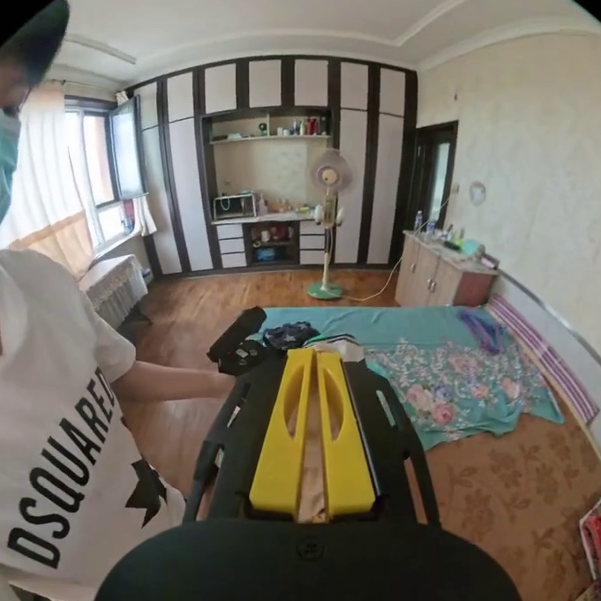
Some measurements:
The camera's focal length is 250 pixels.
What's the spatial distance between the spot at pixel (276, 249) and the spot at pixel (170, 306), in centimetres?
Somewhere around 197.7 centimetres.
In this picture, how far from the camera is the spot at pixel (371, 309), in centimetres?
203.2 centimetres, roughly.
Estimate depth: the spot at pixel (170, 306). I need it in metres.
That's 3.452 metres.
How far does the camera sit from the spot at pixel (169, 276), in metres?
Around 4.278 metres.
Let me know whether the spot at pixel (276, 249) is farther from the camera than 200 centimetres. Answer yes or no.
Yes
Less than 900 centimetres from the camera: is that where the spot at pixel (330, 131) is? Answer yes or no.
Yes
